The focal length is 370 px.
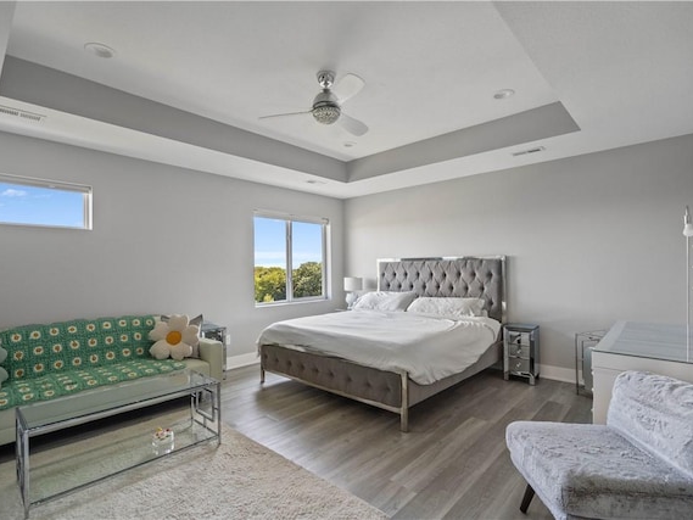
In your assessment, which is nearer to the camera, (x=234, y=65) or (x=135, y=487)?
(x=135, y=487)

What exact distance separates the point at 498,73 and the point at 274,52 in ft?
5.65

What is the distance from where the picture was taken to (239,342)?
16.0 feet

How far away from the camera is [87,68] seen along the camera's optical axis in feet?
8.89

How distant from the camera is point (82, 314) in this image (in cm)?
355

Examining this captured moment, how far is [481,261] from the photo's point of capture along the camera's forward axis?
4777 mm

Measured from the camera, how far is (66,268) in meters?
3.46

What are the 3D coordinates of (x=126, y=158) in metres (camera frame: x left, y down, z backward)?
(2.37, -1.09, -3.86)

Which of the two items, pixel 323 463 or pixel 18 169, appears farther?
pixel 18 169

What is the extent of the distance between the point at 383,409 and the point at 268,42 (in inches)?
123

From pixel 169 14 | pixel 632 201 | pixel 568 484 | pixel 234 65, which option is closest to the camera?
pixel 568 484

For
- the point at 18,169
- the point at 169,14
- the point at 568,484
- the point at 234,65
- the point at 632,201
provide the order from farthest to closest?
the point at 632,201
the point at 18,169
the point at 234,65
the point at 169,14
the point at 568,484

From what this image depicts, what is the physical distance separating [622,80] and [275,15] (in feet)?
7.32

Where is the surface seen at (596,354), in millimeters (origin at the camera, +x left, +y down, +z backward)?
(-1485, 566, -2213)

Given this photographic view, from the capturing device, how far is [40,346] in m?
3.10

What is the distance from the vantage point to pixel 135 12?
2.10 metres

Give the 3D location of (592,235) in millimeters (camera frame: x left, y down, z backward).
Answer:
(-2677, -265, -4049)

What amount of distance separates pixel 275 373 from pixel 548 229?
356 centimetres

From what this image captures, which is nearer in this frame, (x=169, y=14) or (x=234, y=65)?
(x=169, y=14)

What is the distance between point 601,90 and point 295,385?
376 cm

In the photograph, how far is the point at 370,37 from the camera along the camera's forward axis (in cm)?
238

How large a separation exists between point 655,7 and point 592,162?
2.66 m

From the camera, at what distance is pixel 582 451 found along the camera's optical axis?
5.67 ft
